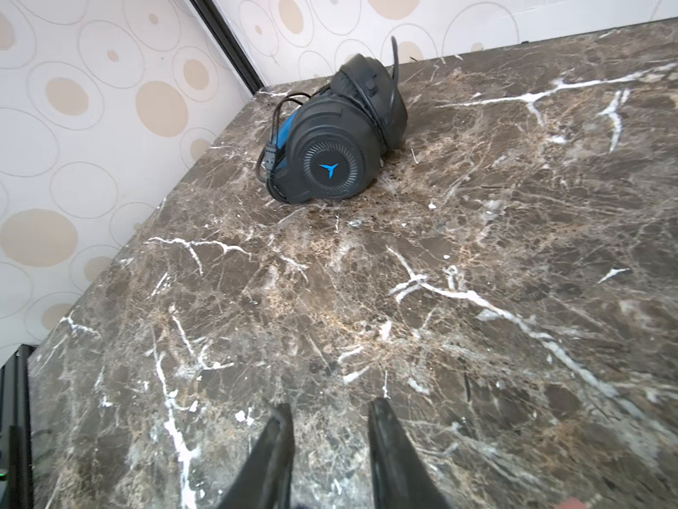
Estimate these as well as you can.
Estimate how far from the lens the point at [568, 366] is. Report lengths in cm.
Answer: 17.3 cm
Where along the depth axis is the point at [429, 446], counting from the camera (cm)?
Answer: 18.2 cm
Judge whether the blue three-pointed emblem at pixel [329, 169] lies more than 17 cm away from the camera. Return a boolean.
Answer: True
